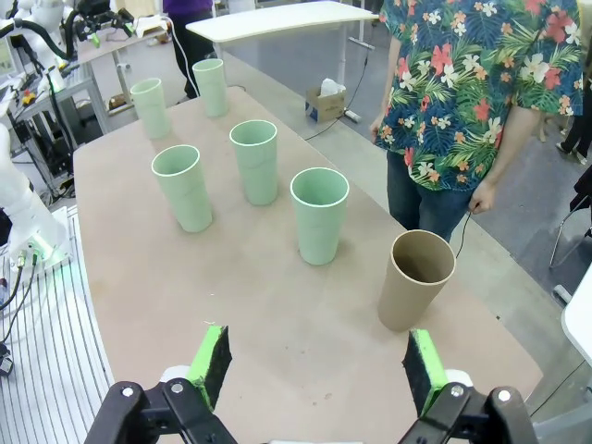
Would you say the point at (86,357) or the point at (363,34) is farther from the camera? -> point at (363,34)
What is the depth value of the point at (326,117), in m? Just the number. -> 2.45
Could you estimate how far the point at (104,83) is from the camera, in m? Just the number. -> 3.15
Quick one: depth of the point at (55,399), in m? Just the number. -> 0.53
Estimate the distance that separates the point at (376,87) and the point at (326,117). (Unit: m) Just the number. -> 0.94
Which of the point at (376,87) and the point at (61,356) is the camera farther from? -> point at (376,87)
